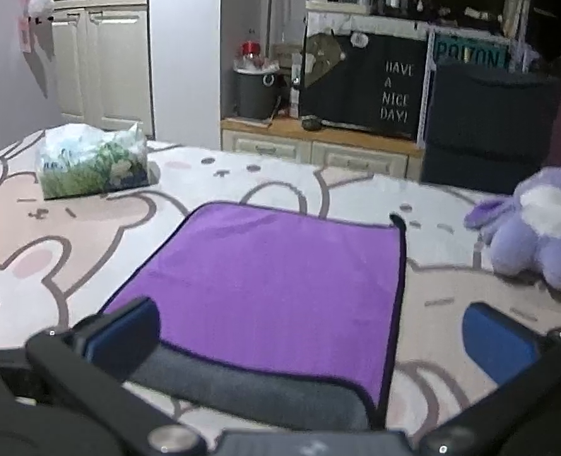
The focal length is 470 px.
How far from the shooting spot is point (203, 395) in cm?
35.1

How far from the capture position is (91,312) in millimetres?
449

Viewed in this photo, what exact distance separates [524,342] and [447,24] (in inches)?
87.19

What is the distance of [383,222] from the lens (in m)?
0.616

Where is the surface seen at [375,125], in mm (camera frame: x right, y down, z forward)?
(473, -510, 2272)

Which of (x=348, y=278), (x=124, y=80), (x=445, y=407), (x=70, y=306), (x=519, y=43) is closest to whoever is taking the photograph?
(x=445, y=407)

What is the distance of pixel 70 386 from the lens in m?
0.072

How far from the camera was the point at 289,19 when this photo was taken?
8.219 feet

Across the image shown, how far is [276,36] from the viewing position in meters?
2.577

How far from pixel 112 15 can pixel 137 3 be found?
193mm

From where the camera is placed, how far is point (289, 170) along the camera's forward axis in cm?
74.9

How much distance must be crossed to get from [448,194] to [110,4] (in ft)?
7.787

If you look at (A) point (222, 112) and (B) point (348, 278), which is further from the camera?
(A) point (222, 112)

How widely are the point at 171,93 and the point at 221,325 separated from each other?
224.9 cm

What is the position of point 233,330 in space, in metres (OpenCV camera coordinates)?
(-0.045, 0.097, 0.437)

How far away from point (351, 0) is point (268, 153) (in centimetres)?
89.8

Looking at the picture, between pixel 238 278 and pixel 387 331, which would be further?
pixel 238 278

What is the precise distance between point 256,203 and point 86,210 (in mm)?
243

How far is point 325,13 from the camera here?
2.103 meters

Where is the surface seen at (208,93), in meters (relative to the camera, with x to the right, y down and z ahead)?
(-0.386, -0.701, 2.392)

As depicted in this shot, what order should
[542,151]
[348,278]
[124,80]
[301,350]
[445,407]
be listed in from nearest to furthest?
[445,407]
[301,350]
[348,278]
[542,151]
[124,80]

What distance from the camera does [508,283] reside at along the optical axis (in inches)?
19.62

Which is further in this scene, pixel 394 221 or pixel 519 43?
pixel 519 43
